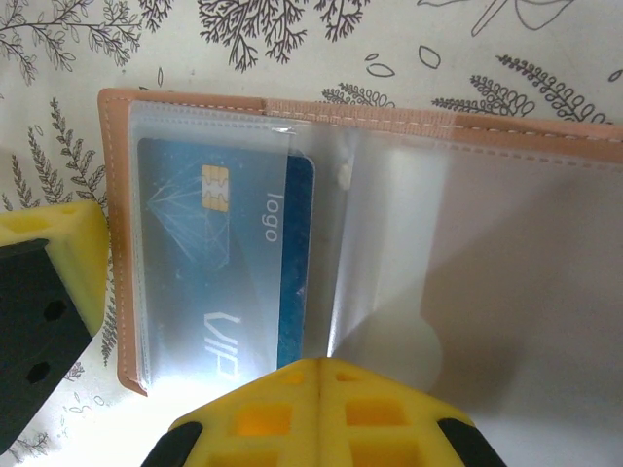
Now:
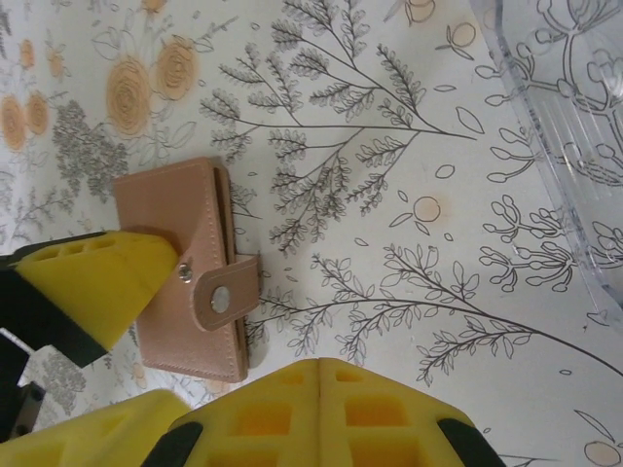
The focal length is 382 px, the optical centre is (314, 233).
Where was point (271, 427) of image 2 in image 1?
on the gripper
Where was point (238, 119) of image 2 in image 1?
out of view
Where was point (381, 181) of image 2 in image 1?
out of view
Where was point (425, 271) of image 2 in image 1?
out of view
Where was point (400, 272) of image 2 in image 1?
out of view
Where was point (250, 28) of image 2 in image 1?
out of view
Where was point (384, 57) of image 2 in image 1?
out of view
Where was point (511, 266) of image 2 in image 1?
out of view
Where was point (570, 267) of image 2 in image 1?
out of view
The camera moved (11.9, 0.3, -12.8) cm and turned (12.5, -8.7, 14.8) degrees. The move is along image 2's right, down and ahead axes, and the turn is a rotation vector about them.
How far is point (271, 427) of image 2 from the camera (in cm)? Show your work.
Match in image 1: it moves with the camera, so can't triangulate
Depth by eye ≈ 7.2 cm
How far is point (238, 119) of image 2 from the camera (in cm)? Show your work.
Match in image 1: out of view, so can't triangulate
Depth by eye ≈ 16.7 cm
